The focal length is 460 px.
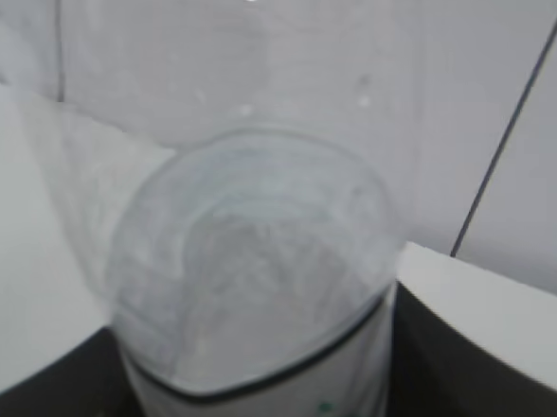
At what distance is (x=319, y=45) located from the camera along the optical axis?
1.051 ft

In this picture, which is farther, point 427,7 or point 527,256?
point 527,256

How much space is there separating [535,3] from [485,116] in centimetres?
7.4

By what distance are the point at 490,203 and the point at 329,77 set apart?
0.149 m

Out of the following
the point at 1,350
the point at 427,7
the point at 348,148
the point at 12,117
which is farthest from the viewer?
the point at 12,117

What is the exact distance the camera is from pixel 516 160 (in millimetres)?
322

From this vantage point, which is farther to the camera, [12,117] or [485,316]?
[12,117]

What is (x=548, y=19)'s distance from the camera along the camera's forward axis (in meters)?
0.280

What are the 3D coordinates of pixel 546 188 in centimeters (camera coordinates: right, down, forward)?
(18.4, -1.4, 32.3)

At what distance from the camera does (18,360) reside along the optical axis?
0.224 meters

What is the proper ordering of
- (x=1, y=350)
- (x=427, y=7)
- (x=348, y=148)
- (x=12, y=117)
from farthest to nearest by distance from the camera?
(x=12, y=117), (x=348, y=148), (x=427, y=7), (x=1, y=350)

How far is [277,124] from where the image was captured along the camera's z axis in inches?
13.50

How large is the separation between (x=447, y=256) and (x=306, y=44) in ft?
0.632

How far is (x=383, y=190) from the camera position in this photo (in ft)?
1.136

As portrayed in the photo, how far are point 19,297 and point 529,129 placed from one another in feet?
1.074

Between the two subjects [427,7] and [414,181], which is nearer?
[427,7]

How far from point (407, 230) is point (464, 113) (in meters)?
0.099

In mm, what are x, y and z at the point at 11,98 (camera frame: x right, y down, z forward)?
(-260, -108, 453)

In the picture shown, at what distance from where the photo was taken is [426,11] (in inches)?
12.02

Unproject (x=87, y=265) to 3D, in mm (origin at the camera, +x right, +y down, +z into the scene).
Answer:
(-115, 34, 283)

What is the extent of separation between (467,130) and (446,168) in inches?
1.27

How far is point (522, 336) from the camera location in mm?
299

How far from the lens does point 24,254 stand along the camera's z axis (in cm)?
28.1
